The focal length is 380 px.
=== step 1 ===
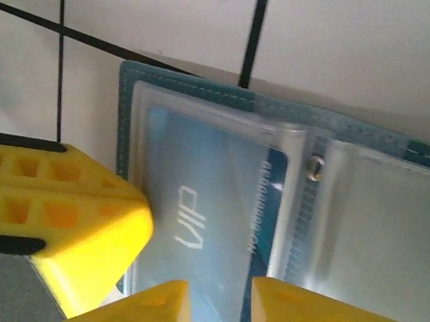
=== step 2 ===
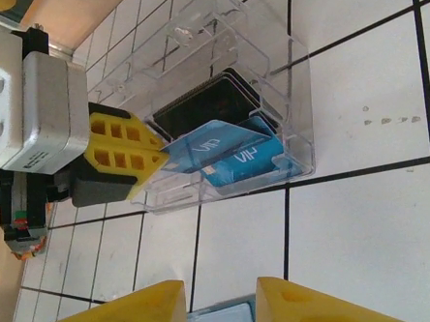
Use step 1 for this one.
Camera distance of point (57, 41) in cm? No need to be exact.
17
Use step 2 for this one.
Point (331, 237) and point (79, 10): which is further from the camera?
point (79, 10)
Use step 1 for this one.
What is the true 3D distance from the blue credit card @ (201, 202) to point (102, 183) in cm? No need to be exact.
3
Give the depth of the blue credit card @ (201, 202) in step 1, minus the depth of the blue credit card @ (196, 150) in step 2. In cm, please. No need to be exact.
-14
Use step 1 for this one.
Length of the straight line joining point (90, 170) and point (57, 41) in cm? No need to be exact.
8
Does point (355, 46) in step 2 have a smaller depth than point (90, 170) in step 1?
no
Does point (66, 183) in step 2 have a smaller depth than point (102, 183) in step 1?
no
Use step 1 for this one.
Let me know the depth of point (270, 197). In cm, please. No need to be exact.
10
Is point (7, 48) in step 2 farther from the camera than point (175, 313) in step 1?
yes
